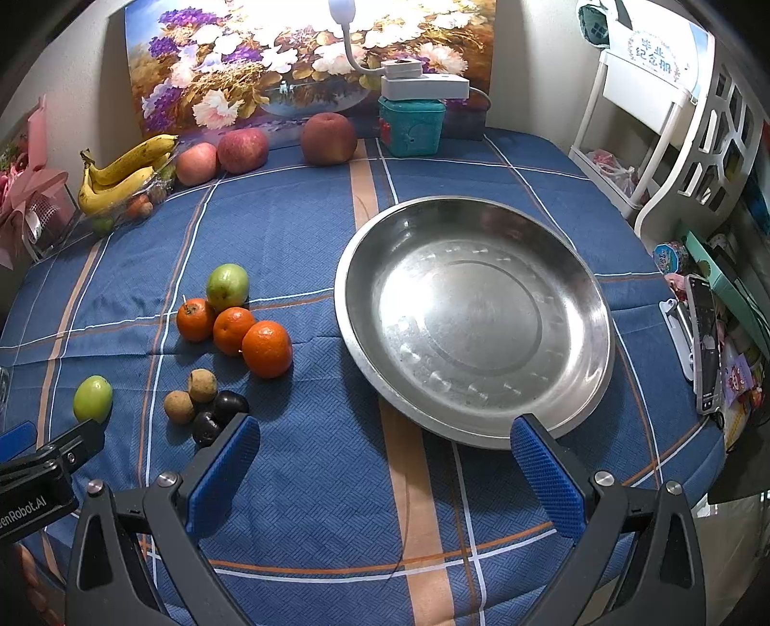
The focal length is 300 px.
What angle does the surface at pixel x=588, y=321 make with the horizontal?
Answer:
~57°
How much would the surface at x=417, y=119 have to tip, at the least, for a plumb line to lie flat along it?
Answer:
~2°
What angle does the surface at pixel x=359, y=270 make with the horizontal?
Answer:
~53°
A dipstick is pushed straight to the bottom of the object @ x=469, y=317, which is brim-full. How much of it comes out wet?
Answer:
~3.0cm
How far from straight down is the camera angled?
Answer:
~33°
